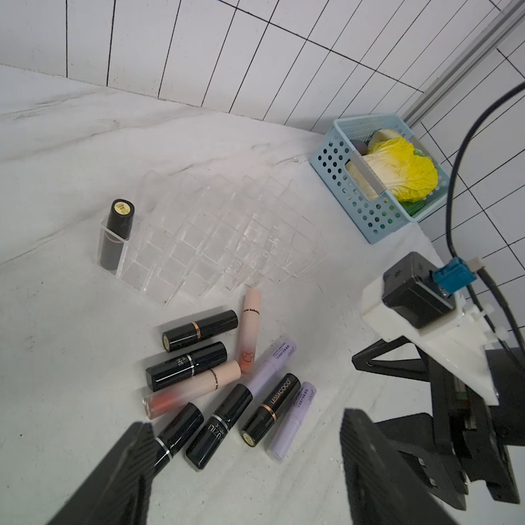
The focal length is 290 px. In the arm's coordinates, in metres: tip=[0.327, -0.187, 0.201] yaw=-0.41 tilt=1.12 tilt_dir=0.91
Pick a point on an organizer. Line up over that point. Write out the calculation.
Organizer: at (223, 234)
Spot straight below the gripper: (125, 456)
Offset right in the image ≈ 0.080 m
Offset up in the image ≈ 0.231 m
Image right, in the arm's axes = (cos(yaw), sin(yaw)) = (cos(-0.41), sin(-0.41)) = (0.917, -0.399)
Image up, in the arm's axes = (-sin(yaw), cos(yaw)) = (0.399, 0.917)
Move = offset right * image right + offset up * image up = 0.080 * (0.917, -0.399) + 0.231 * (0.399, 0.917) = (0.166, 0.180) m
Goal = tip + move = (0.327, -0.187) + (0.166, 0.180) = (0.493, -0.007) m
Length of the move = sqrt(0.166^2 + 0.180^2) = 0.245 m
Lined up before moving (within 0.02 m)? 0.245 >= 0.02, so no
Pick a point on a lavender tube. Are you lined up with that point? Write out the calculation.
Lavender tube: at (293, 418)
Spot straight below the gripper: (125, 456)
Offset right in the image ≈ 0.156 m
Offset up in the image ≈ 0.032 m
Image right, in the arm's axes = (cos(yaw), sin(yaw)) = (cos(-0.41), sin(-0.41)) = (0.917, -0.399)
Image up, in the arm's axes = (-sin(yaw), cos(yaw)) = (0.399, 0.917)
Move = offset right * image right + offset up * image up = 0.156 * (0.917, -0.399) + 0.032 * (0.399, 0.917) = (0.156, -0.033) m
Goal = tip + move = (0.327, -0.187) + (0.156, -0.033) = (0.483, -0.220) m
Length of the move = sqrt(0.156^2 + (-0.033)^2) = 0.159 m
Lined up (within 0.02 m)? 0.159 >= 0.02, so no
